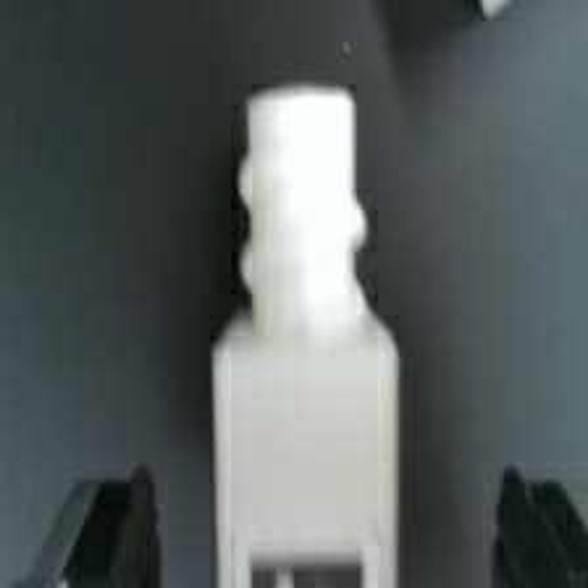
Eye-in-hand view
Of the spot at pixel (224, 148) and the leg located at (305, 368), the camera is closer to the leg located at (305, 368).
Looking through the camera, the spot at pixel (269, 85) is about 9 cm away.
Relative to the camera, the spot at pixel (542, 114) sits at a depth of 9 cm.
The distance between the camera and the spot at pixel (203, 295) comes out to 10 cm.
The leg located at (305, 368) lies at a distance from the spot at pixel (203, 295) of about 4 cm.
